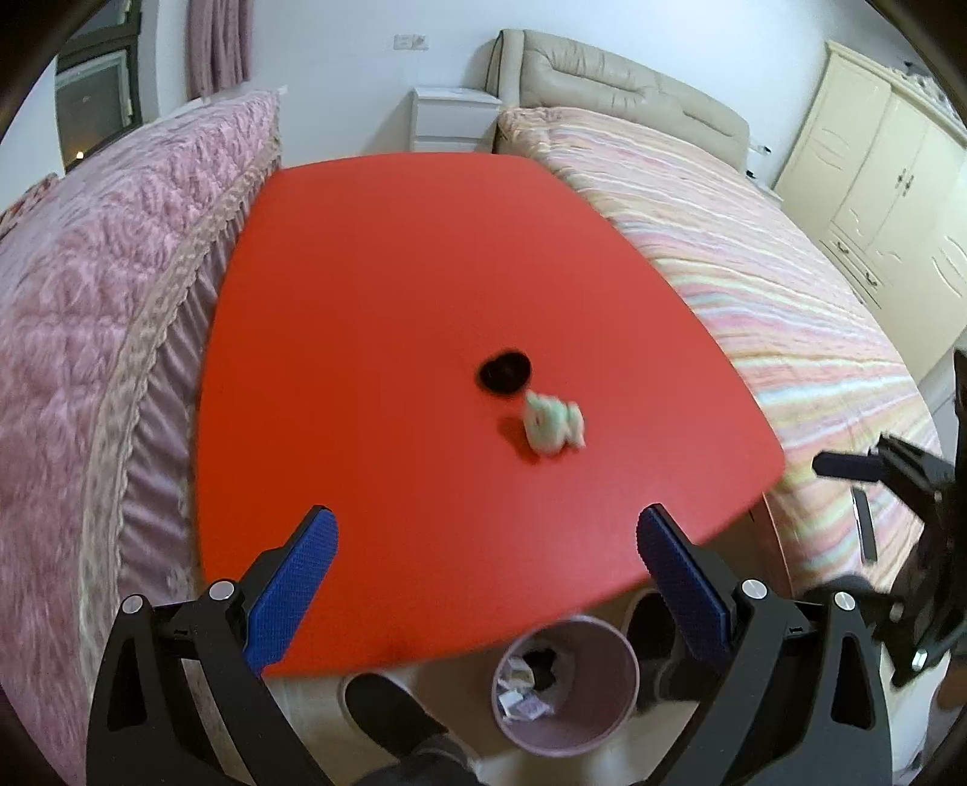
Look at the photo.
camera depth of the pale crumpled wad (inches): 9.7
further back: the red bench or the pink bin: pink bin
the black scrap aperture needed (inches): 1.7
